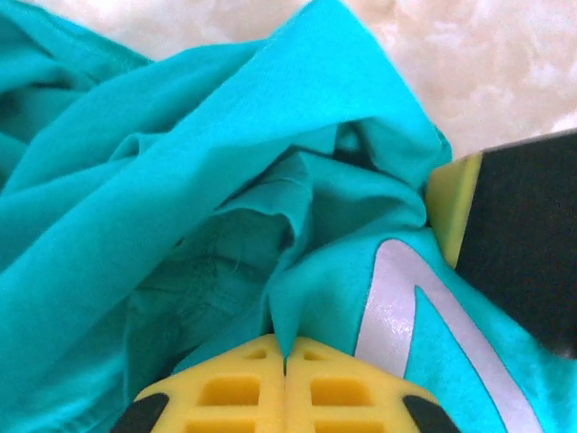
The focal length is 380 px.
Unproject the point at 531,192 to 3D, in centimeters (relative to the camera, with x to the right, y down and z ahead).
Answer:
(6.0, -0.6, 9.3)

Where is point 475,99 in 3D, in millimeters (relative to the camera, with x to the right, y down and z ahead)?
(97, -61, 196)

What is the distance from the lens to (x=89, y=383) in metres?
0.111

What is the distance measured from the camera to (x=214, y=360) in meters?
0.077

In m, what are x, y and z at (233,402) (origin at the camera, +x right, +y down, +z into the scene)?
(-0.011, 0.036, 0.073)

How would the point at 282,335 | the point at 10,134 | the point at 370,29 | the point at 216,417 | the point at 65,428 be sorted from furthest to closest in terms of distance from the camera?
the point at 370,29 > the point at 10,134 > the point at 65,428 > the point at 282,335 > the point at 216,417

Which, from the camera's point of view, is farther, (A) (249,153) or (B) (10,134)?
(B) (10,134)

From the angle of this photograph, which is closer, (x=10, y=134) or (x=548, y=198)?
(x=548, y=198)

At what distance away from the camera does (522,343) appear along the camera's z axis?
0.315 feet

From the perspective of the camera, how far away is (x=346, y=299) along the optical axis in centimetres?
8.9

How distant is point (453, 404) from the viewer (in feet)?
0.268

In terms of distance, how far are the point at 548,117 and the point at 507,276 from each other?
0.502ft

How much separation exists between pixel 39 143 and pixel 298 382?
0.402 ft

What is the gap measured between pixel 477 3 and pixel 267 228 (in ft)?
0.587

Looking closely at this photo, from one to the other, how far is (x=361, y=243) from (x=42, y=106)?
13.7 cm

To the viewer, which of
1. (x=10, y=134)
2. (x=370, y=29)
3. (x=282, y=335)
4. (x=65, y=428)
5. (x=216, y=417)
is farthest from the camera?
(x=370, y=29)

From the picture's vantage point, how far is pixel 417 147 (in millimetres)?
125

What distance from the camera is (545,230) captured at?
0.298 feet

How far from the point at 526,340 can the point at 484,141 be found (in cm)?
12.9

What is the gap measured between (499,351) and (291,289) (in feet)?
0.181

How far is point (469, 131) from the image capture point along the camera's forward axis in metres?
0.194

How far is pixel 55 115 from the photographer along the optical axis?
14.7 centimetres

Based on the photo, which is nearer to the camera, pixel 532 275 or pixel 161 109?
pixel 532 275
